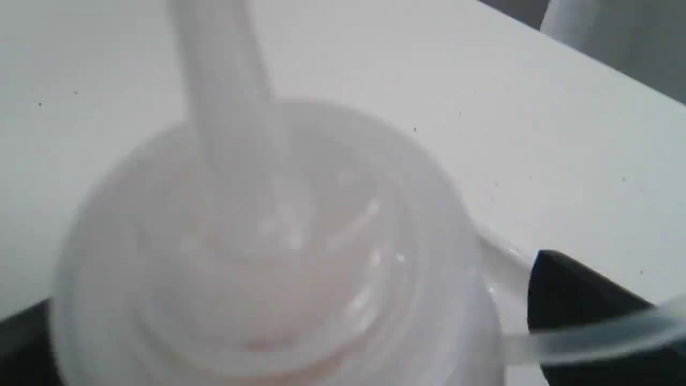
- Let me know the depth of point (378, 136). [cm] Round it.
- 31 centimetres.
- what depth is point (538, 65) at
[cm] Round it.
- About 36 centimetres from the camera.
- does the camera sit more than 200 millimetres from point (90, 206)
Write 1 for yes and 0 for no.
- 1
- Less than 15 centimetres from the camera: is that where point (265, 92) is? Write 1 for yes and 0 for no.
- 0
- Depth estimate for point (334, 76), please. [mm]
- Point (334, 76) sits about 348 millimetres away.
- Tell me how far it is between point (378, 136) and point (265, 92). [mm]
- Best guess: 84 millimetres.
